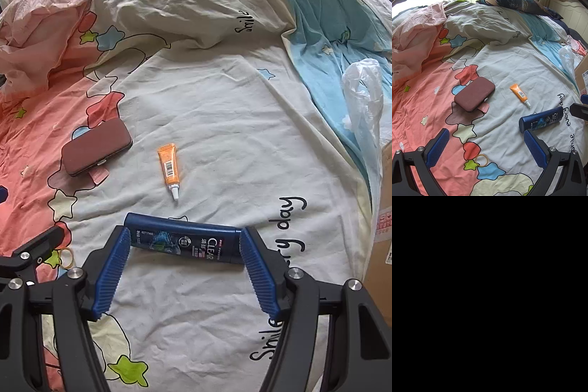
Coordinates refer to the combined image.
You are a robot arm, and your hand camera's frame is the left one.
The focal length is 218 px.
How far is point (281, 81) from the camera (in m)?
0.297
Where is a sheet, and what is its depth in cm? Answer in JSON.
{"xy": [237, 130], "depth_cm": 27.8}
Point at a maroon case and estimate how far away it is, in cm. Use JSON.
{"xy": [96, 151], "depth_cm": 28.7}
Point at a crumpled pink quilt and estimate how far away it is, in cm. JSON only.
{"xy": [43, 38], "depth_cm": 31.5}
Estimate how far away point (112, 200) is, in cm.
27.5
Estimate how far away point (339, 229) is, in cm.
20.7
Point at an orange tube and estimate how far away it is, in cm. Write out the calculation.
Location: (170, 167)
Edges: (166, 144), (172, 198)
Apparent span = √((172 − 166)² + (198 − 144)²) = 54 px
True span ≈ 7.2 cm
Distance from the camera = focal length × true span ÷ apparent span = 218 × 7.2 ÷ 54 = 29.1 cm
